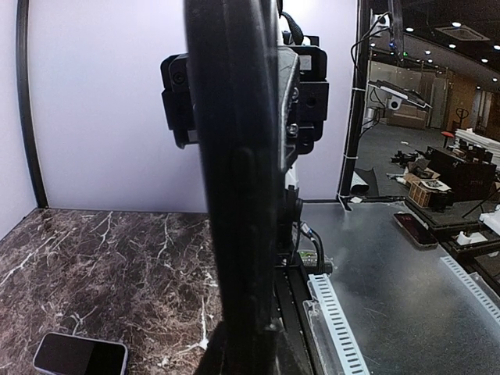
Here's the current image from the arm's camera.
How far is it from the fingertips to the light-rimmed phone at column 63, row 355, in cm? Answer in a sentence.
The fingertips are 38.4 cm from the light-rimmed phone at column 63, row 355.

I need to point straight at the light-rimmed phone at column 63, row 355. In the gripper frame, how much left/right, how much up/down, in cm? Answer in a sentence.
The in-plane displacement from the gripper axis to the light-rimmed phone at column 63, row 355 amounts to 27.2 cm left and 25.4 cm down.

